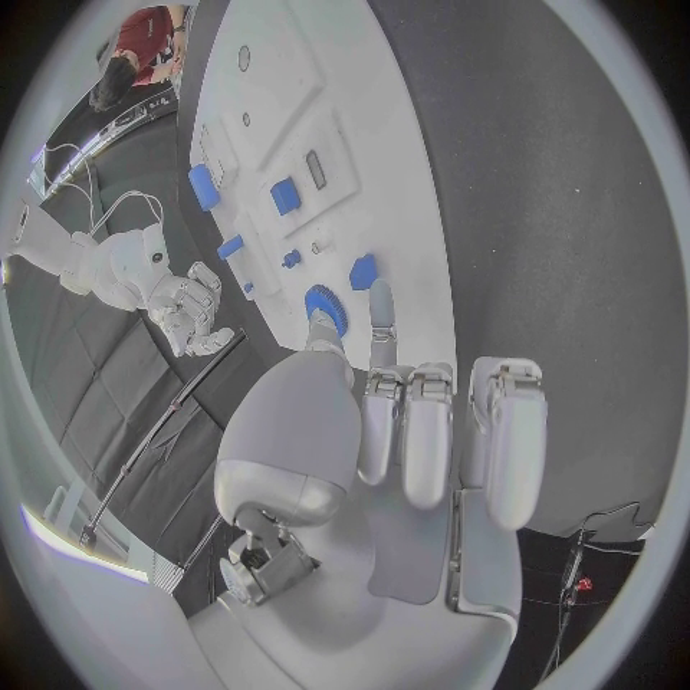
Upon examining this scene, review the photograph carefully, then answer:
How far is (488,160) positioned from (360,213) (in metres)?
0.09

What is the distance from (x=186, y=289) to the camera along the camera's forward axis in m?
0.21

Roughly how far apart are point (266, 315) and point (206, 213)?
0.802 ft

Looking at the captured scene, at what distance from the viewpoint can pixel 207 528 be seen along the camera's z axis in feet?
2.66

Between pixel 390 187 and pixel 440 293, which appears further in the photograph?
pixel 440 293

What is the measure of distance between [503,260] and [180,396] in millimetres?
817

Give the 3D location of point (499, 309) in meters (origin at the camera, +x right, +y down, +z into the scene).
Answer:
(0.103, -0.020, 0.110)

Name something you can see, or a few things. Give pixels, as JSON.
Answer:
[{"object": "gear", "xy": [327, 306]}]

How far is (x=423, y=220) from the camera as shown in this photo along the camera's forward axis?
4.37 inches

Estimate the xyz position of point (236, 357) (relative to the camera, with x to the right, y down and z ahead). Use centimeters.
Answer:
(-59.0, 4.8, 92.8)

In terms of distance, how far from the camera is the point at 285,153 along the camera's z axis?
140mm

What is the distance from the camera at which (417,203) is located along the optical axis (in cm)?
10.7

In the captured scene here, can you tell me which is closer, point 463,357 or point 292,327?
point 463,357

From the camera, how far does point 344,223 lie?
15.0 cm

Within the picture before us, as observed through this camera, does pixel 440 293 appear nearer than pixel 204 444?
Yes

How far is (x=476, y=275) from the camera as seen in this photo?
110 millimetres

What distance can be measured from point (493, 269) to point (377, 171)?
0.09m

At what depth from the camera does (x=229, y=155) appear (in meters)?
0.17
